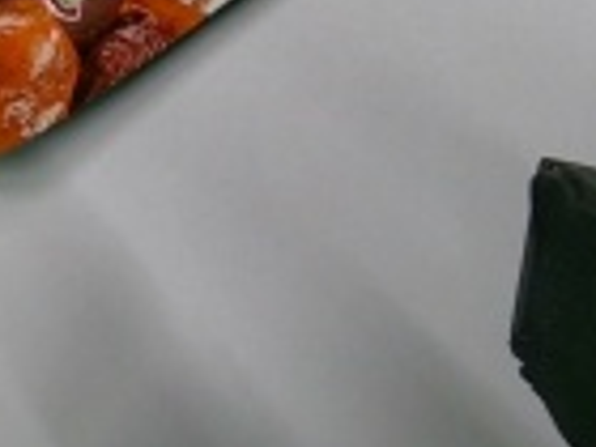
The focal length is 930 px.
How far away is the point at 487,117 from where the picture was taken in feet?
0.48

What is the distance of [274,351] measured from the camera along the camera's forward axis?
0.430 feet

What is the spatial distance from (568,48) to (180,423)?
8.2 cm

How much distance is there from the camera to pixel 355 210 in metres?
0.14

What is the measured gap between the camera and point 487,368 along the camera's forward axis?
129 millimetres

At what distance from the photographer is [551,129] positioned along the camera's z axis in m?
0.14

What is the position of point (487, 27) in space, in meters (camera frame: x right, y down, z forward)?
(0.029, -0.031, 0.153)

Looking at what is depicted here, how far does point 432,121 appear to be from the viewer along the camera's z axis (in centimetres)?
14.6

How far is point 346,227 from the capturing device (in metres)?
0.14

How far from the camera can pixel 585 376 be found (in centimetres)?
9.1

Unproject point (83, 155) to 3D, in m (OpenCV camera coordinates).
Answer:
(-0.035, -0.011, 0.146)

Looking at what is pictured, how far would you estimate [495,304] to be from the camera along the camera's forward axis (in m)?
0.13

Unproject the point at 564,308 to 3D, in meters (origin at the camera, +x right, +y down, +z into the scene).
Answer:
(0.024, 0.008, 0.094)
